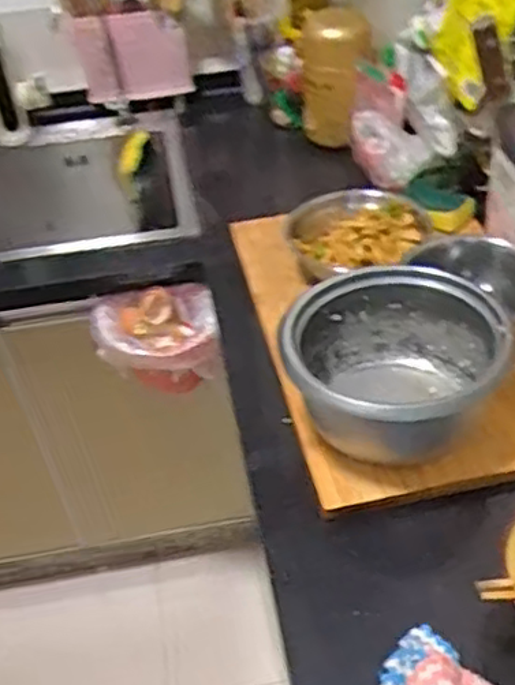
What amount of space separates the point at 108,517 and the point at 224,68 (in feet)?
2.781

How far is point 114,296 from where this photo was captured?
113.5cm

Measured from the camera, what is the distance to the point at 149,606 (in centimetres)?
151.4

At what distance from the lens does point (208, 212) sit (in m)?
1.517

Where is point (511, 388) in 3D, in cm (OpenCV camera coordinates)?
(27.7, 5.1, 84.2)

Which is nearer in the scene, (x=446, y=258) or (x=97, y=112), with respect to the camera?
(x=446, y=258)

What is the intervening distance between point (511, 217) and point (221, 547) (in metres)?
0.885

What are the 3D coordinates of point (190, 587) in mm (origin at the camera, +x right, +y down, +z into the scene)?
(-134, 489, 1511)

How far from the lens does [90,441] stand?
148.9cm

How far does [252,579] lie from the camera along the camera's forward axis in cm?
148.1

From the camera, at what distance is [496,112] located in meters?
1.025

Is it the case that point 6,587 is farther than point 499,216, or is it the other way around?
point 6,587

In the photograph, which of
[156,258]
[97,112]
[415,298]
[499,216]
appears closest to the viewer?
[415,298]

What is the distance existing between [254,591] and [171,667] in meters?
0.215

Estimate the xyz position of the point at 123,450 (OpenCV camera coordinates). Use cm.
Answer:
(-25.5, 21.1, 149.8)

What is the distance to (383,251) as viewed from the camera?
1001 mm

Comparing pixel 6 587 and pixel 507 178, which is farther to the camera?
pixel 6 587

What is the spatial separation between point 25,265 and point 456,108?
2.054 ft

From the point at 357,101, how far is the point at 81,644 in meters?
1.095

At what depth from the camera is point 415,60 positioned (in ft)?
3.720

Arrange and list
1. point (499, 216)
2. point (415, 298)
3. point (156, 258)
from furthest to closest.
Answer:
point (156, 258), point (499, 216), point (415, 298)

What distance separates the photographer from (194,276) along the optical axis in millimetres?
1114

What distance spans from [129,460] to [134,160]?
54.1 cm
